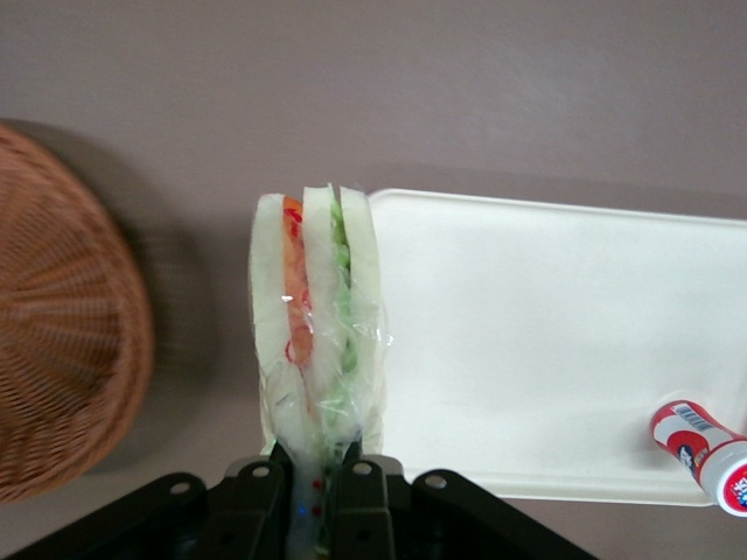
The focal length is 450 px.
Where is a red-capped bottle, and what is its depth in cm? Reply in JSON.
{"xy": [705, 453], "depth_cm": 34.3}
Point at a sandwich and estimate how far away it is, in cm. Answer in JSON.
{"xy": [316, 320], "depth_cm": 13.7}
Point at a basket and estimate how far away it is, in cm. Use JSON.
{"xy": [63, 337], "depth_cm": 35.4}
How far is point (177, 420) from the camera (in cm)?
39.1
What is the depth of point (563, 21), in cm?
32.1
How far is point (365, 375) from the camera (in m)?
0.136
